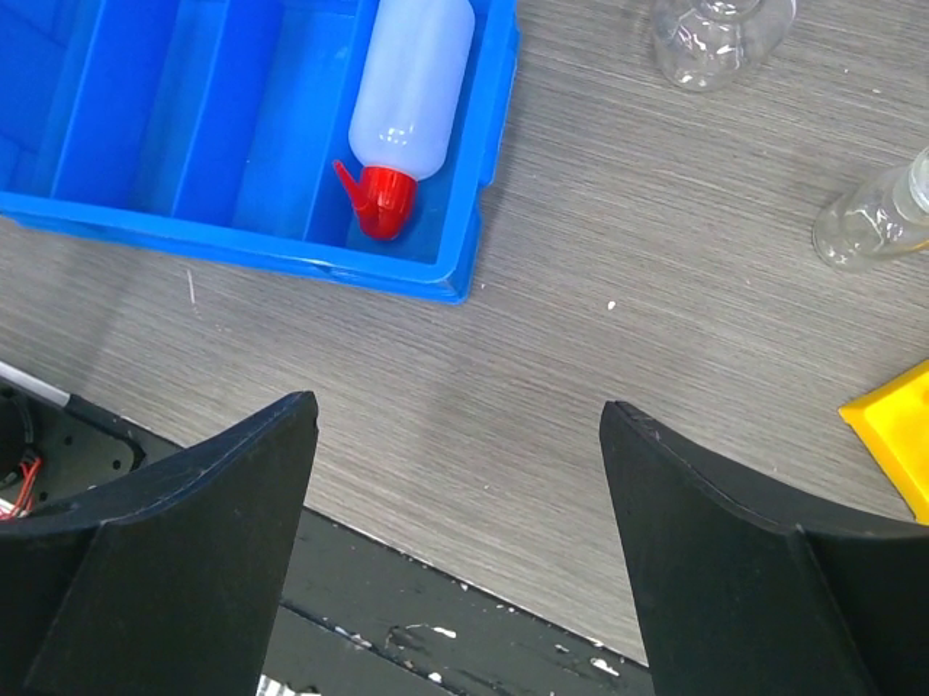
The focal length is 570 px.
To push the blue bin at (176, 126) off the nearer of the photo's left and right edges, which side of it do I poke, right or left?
Right.
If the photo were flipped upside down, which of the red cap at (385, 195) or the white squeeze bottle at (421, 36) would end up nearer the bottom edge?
The white squeeze bottle.
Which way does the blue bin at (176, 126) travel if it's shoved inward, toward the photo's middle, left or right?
Right.
